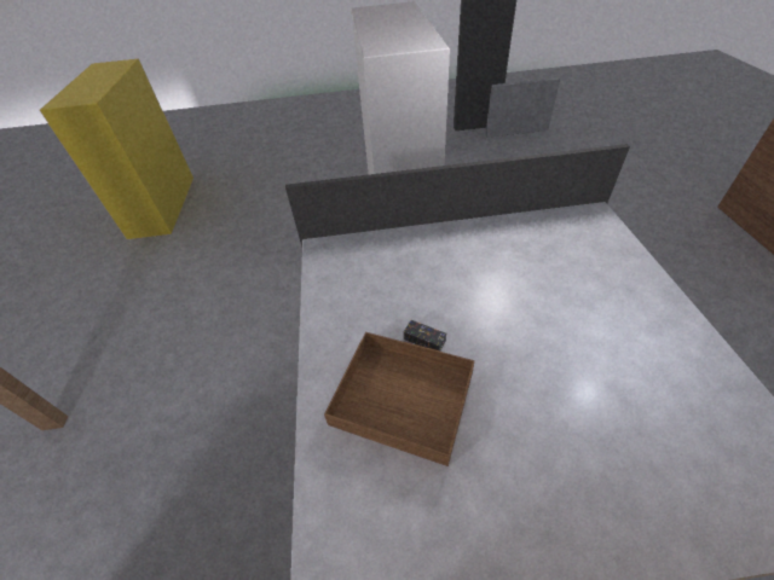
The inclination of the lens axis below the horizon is 47°.
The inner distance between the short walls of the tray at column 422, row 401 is 289 mm.
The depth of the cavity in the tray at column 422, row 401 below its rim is 52 mm.
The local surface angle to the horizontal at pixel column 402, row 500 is 0°.
